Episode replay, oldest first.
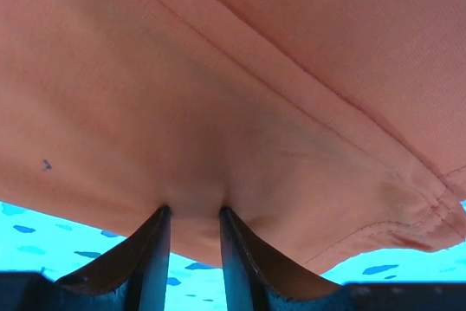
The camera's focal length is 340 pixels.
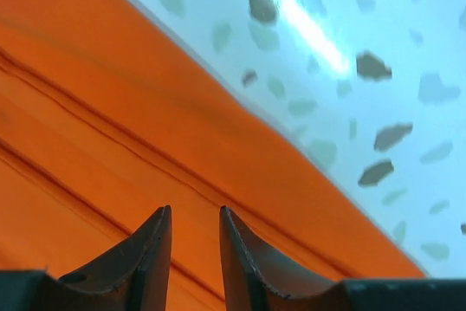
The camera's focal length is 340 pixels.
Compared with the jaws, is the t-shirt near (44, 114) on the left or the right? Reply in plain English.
My answer: left.

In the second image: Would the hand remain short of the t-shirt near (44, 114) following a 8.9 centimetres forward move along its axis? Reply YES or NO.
NO

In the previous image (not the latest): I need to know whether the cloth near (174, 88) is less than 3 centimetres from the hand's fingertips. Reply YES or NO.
NO

